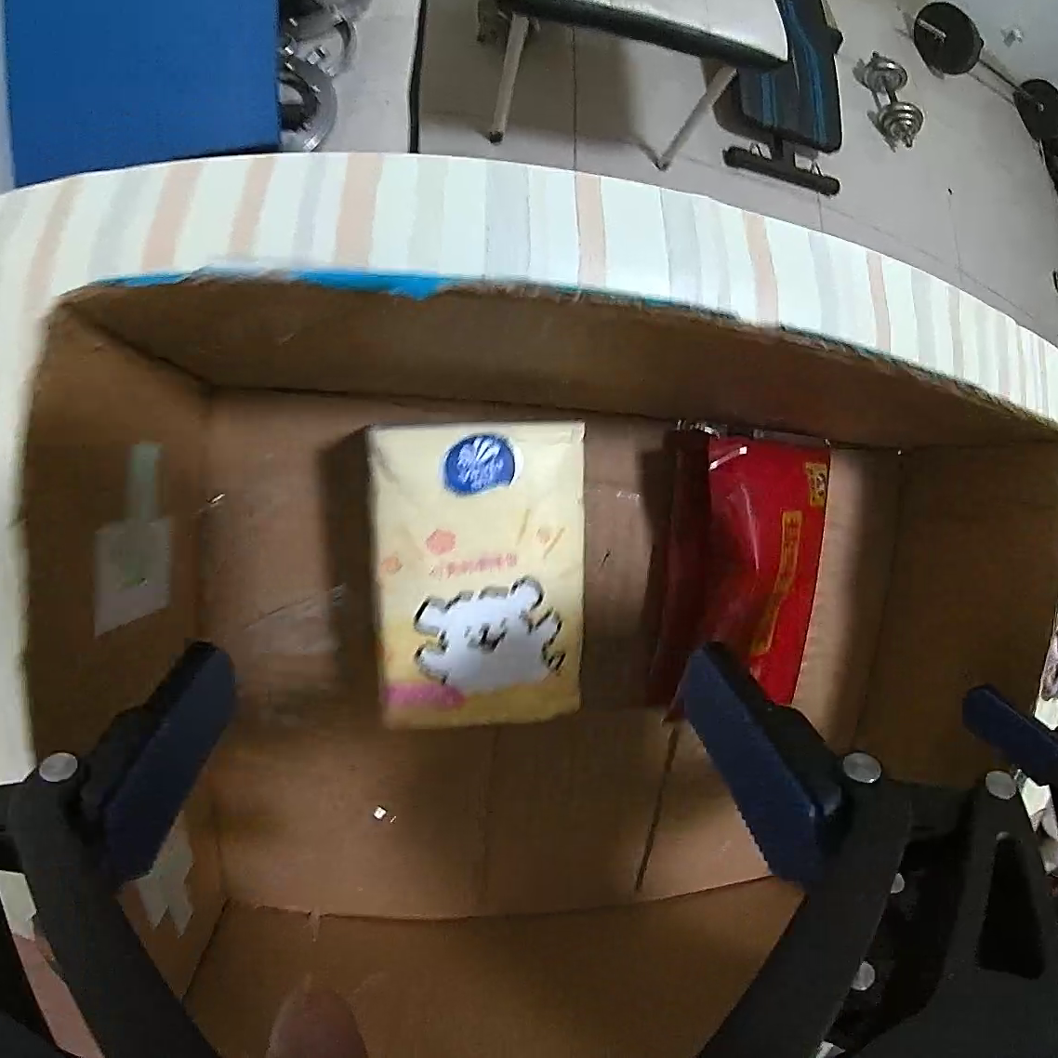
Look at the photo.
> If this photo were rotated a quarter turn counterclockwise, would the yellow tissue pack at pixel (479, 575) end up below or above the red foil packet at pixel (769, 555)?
below
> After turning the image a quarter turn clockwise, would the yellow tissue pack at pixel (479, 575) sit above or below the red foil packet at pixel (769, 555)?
above
